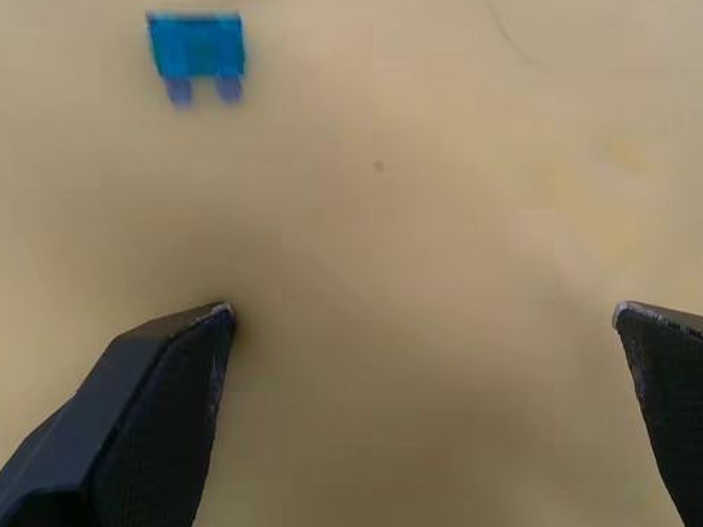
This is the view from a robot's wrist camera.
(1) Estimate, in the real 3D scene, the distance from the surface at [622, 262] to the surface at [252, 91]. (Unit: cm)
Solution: 8.5cm.
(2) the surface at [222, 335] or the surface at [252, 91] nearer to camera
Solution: The surface at [222, 335].
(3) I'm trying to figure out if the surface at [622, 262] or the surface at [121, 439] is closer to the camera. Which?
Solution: The surface at [121, 439].
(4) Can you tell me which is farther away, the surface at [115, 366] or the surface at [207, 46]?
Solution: The surface at [207, 46].
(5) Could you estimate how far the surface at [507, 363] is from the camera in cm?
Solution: 10.3cm.
